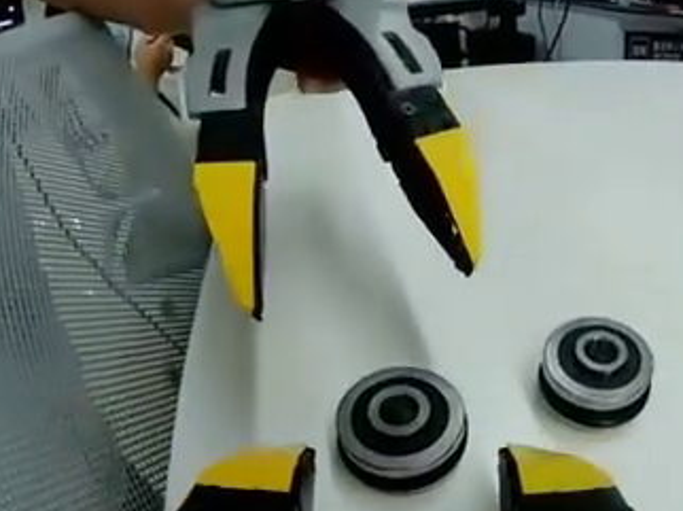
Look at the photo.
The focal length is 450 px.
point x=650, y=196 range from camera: 25.6 centimeters
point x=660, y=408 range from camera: 13.3 centimeters
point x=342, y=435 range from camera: 14.0 centimeters
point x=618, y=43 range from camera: 136.4 centimeters
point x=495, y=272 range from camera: 22.1 centimeters
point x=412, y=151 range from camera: 15.4 centimeters
